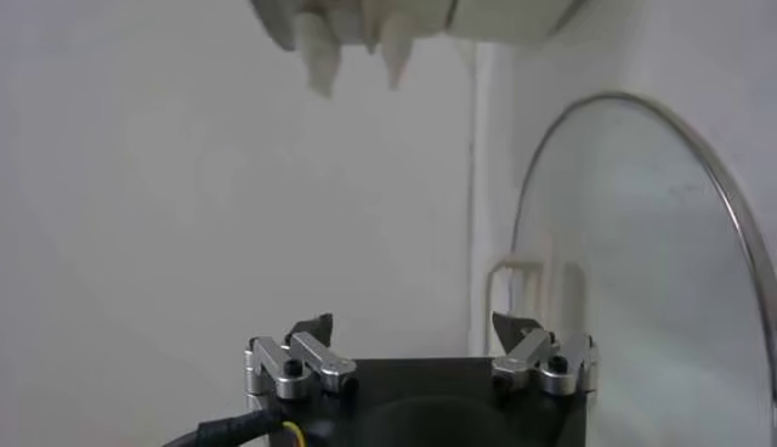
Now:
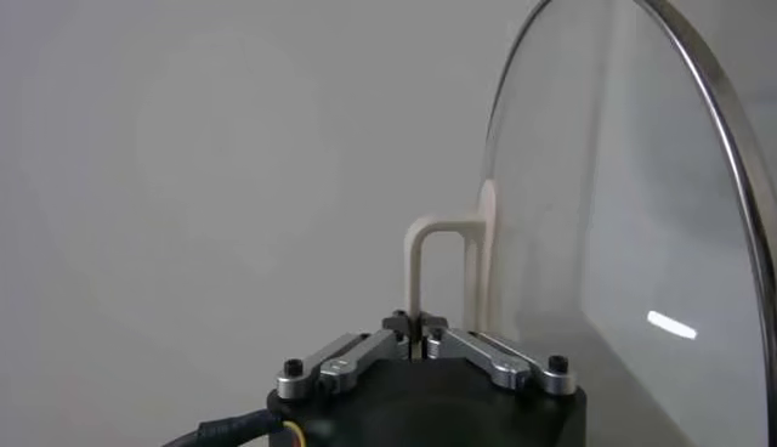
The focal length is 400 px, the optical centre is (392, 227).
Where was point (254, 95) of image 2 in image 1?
[179, 162]
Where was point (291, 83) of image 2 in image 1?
[213, 153]
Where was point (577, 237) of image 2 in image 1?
[463, 289]
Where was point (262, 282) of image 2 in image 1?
[181, 331]
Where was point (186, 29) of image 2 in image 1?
[120, 105]
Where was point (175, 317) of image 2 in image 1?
[93, 367]
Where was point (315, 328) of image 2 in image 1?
[230, 376]
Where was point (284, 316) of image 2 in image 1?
[201, 364]
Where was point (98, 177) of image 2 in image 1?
[26, 232]
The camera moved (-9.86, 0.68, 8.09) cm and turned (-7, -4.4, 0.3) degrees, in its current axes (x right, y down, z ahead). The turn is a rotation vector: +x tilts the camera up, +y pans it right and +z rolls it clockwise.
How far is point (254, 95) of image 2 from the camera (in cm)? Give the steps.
Match in image 1: (179, 162)
Lens distortion: small
Without the rotation = (179, 162) rotated by (7, 4.4, -0.3) degrees = (211, 115)
Disparity in x = 211 − 254 = -43 px
Pixels from centre = 211 − 392 = -181 px
Depth = (focal length × move right − pixels from centre × move ahead) / disparity = (400 × (-9.86) − (-181) × 8.09) / (-43) = (-3944 − (-1464.29)) / (-43) = -2479.71 / (-43) = 57.7 cm
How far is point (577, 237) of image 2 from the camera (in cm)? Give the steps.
Match in image 1: (463, 289)
Lens distortion: small
Without the rotation = (463, 289) rotated by (7, 4.4, -0.3) degrees = (494, 240)
Disparity in x = 494 − 577 = -83 px
Pixels from centre = 494 − 392 = 102 px
Depth = (focal length × move right − pixels from centre × move ahead) / disparity = (400 × (-9.86) − 102 × 8.09) / (-83) = (-3944 − 825.18) / (-83) = -4769.18 / (-83) = 57.5 cm
